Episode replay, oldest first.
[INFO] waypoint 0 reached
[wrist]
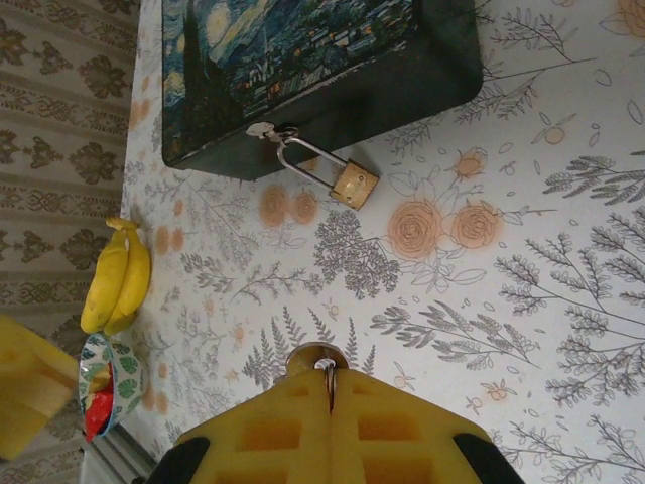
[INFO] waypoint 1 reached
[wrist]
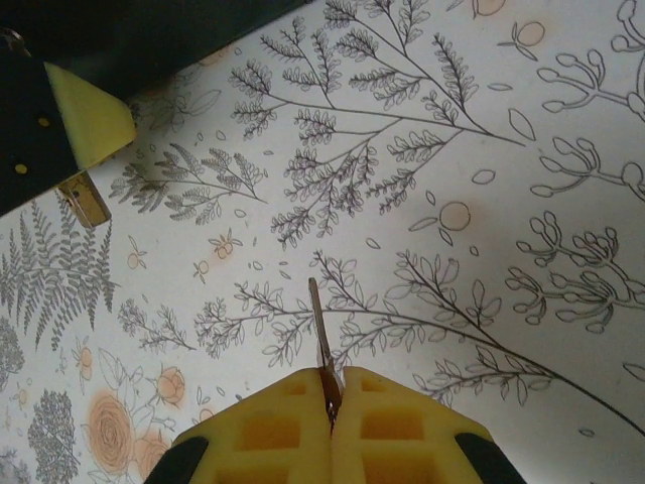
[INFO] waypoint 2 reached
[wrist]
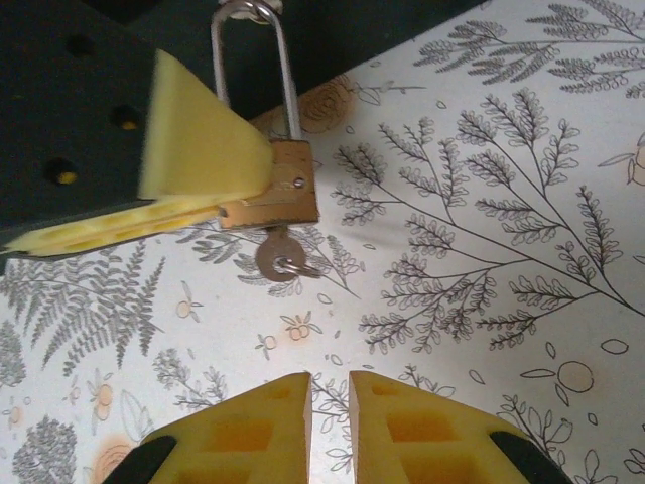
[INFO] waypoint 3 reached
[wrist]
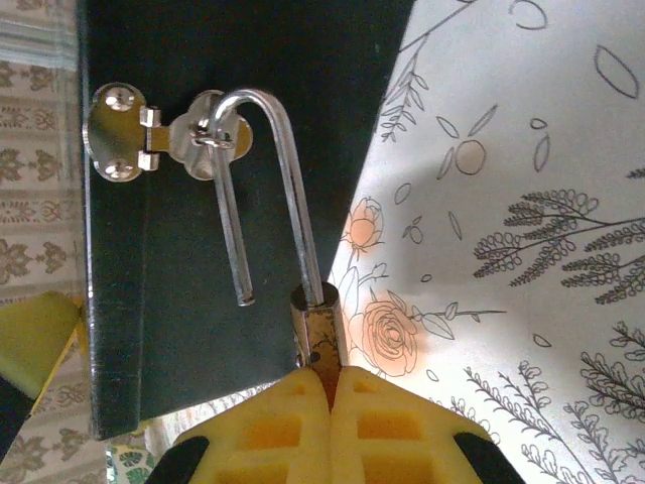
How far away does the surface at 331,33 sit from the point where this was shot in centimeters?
10.2

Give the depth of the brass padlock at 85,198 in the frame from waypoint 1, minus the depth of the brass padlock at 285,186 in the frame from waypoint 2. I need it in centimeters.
5.4

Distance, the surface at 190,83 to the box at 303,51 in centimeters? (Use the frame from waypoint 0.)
12.8

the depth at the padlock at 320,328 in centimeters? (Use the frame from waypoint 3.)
9.0

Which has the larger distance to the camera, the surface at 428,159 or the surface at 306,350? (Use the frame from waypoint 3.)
surface at 428,159

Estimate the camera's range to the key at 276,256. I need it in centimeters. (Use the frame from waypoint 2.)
11.8

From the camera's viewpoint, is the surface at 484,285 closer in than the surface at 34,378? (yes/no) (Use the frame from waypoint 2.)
Yes

